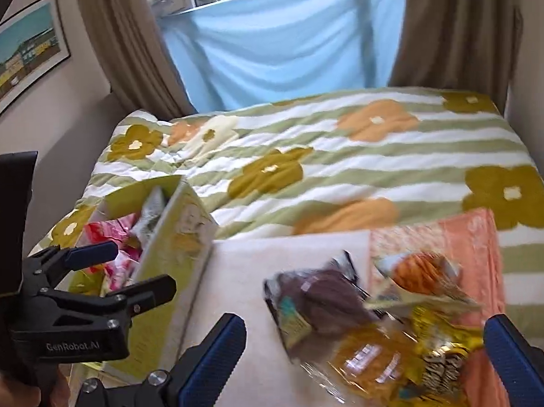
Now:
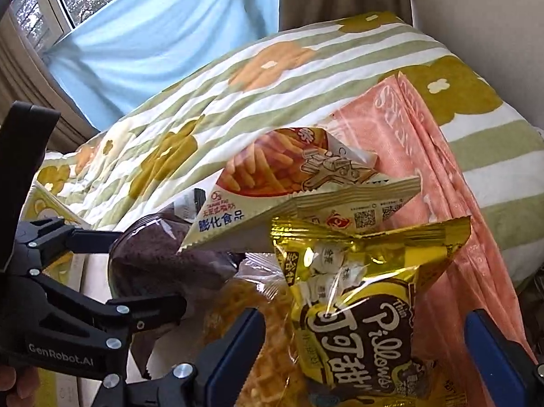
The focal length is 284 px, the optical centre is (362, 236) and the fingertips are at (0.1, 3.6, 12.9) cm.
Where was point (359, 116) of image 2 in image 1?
[456, 231]
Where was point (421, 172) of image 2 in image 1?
[484, 294]
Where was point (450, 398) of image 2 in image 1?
out of view
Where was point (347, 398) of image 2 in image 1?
[417, 396]
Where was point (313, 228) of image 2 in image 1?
[433, 315]
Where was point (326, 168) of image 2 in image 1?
[445, 287]
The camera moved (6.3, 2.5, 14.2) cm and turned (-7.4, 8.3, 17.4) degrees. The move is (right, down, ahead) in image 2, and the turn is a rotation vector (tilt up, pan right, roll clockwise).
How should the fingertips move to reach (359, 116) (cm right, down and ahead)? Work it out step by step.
In image 1: (456, 231)
Lens distortion: too large to triangulate
Estimated depth ≈ 24.5 cm
Right of the camera ≈ -0.3 cm
Down from the camera ≈ -11.2 cm
From the fingertips = (right, down, depth) - fingertips = (-0.3, -11.2, 24.5) - (0.1, 3.6, 12.9) = (-0.4, -14.8, 11.6) cm
Would the fingertips close on that exact spot? no
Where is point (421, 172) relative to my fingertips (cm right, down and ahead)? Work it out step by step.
In image 1: (484, 294)
Lens distortion: too large to triangulate
Estimated depth ≈ 17.2 cm
Right of the camera ≈ 3.7 cm
Down from the camera ≈ -4.0 cm
From the fingertips = (right, down, depth) - fingertips = (3.7, -4.0, 17.2) - (0.1, 3.6, 12.9) = (3.6, -7.6, 4.3) cm
Would the fingertips close on that exact spot? no
